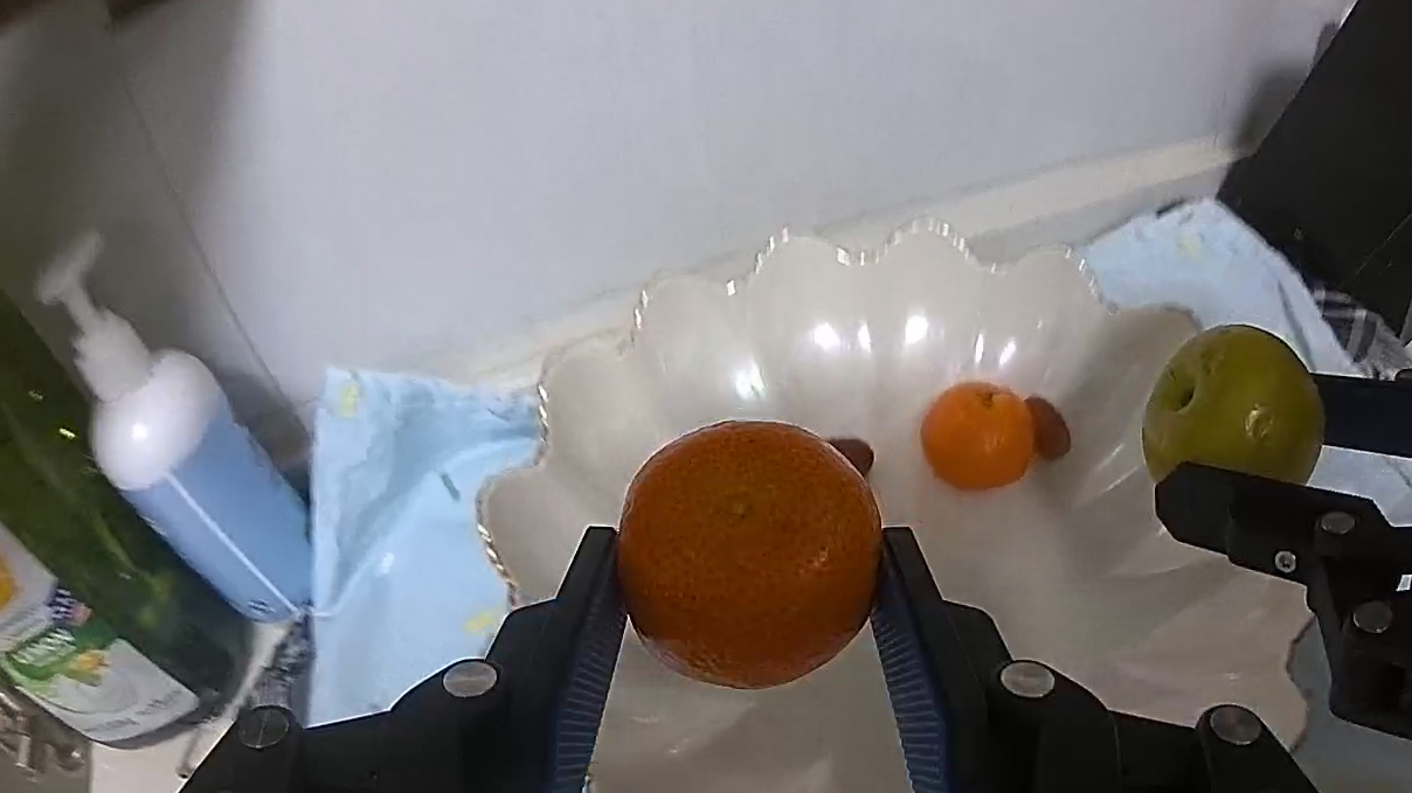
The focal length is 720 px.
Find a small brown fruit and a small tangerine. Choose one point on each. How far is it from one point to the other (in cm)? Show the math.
Small brown fruit: pixel (1049, 430), depth ≈ 28.2 cm
Small tangerine: pixel (978, 436), depth ≈ 26.7 cm
Gap across the image ≈ 3.7 cm
Depth gap = 28.2 − 26.7 = 1.5 cm
Straight-line distance = √(gap across the image² + depth gap²) = √(3.7² + 1.5²) = 4.0 cm
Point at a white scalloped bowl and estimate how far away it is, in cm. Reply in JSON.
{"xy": [791, 317], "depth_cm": 31.6}
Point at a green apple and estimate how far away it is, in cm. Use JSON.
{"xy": [1232, 407], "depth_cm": 13.0}
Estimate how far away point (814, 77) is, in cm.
28.7
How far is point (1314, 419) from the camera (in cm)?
12.6
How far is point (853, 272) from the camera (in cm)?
31.9
